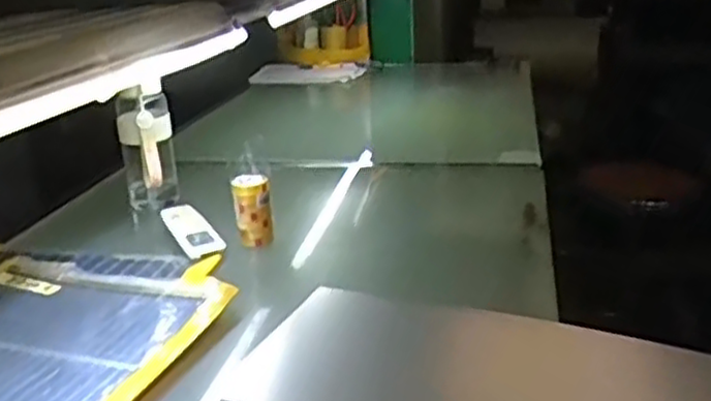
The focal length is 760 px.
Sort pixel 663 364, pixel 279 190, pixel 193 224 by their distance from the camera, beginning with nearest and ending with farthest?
pixel 663 364 < pixel 193 224 < pixel 279 190

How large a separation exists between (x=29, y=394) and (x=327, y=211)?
3.229 ft

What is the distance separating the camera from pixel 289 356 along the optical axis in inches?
38.39

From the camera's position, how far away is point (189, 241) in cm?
108.4

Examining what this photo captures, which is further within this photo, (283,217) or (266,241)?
(283,217)

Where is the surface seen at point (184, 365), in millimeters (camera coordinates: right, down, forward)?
(-181, 174, 799)

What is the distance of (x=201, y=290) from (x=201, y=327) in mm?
77

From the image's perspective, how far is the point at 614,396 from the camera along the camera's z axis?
31.58 inches

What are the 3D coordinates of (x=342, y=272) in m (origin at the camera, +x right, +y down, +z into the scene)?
(-0.030, 0.167, 1.757)

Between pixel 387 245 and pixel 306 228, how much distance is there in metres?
0.195

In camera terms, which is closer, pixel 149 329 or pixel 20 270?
pixel 149 329

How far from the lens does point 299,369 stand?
0.977 meters

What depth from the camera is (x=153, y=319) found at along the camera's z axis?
853 millimetres

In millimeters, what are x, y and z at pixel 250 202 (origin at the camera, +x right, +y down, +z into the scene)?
(-148, 2, 1071)

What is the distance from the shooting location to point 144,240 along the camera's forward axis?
4.142ft

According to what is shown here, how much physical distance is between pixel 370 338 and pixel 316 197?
751 millimetres

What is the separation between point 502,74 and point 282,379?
199.4cm

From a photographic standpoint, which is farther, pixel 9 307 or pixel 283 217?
pixel 283 217

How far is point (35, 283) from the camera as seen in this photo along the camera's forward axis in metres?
0.963

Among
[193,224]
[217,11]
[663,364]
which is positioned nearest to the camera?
[663,364]

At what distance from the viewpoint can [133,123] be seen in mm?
1233

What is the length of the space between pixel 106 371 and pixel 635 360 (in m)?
0.546

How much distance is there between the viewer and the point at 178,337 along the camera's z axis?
2.697 feet
